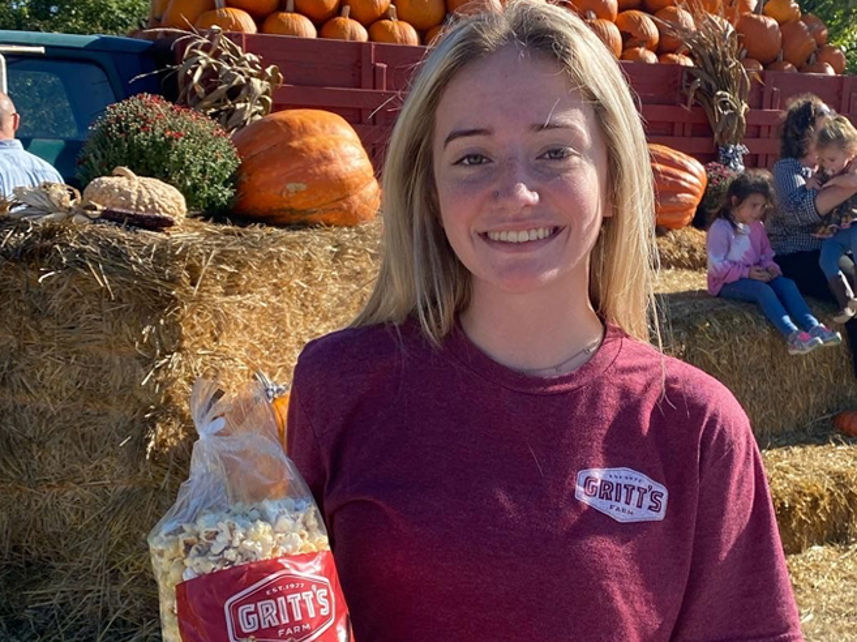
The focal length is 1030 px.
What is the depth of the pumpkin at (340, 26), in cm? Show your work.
Edge pixels: (319, 34), (368, 34)
True size ≈ 38.3 cm
Size in the image = 368 - 319 = 49 px
Distance = focal length · true size / size in the image = 1030 · 38.3 / 49 = 805.1 cm
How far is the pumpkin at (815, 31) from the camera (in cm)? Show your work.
Edge pixels: (806, 13), (825, 44)
True size ≈ 38.6 cm
Size in the image = √((825 - 806)² + (44 - 13)²) = 36 px
Distance = focal length · true size / size in the image = 1030 · 38.6 / 36 = 1104.4 cm
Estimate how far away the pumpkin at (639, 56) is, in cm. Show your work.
Edge pixels: (621, 54), (658, 58)
True size ≈ 32.3 cm
Size in the image = √((658 - 621)² + (58 - 54)²) = 37 px
Distance = focal length · true size / size in the image = 1030 · 32.3 / 37 = 899.2 cm
